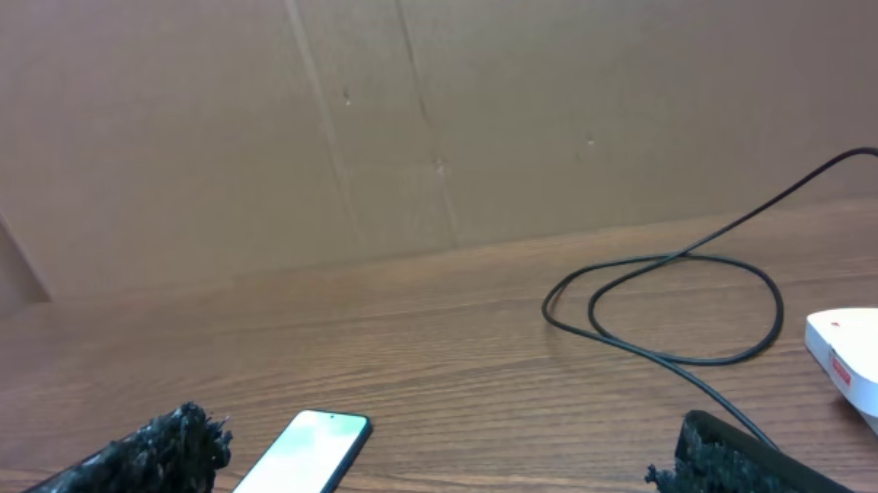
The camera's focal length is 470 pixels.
Centering the tool tip on the white adapter calls for a sideways translation of 256 mm right.
The forward offset of the white adapter from the gripper's fingertips along the approach axis is 174 mm.
